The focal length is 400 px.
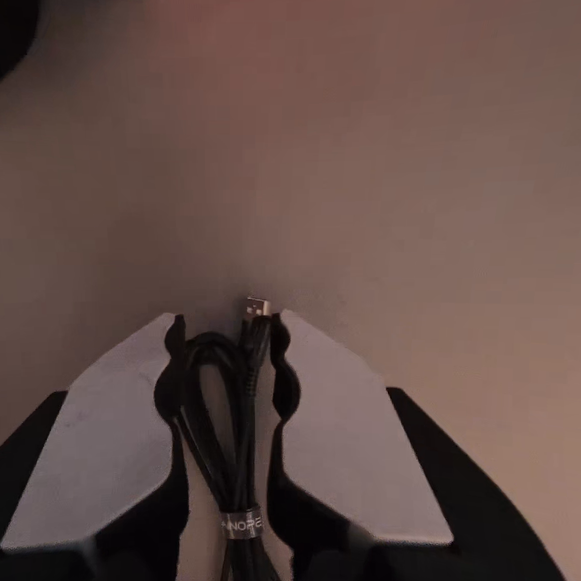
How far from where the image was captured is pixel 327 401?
0.09m

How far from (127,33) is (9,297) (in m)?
0.17

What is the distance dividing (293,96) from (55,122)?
0.14 meters

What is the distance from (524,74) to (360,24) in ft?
0.25

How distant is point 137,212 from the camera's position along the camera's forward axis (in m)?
0.23

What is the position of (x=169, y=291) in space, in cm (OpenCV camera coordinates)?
(-7.1, 0.2, 22.2)

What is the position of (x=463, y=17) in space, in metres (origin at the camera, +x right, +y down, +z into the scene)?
(0.074, -0.120, 0.214)

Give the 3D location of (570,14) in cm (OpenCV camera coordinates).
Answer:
(11.4, -11.3, 20.7)

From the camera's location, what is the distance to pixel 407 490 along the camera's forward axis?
0.233 feet

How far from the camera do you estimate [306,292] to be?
21.1 cm

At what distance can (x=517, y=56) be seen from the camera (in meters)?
0.21

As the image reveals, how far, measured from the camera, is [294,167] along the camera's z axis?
0.22 m

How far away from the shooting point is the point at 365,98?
21.7 cm

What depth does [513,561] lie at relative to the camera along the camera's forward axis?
0.06 meters

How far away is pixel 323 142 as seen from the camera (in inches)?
8.56

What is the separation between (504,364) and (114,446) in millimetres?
179
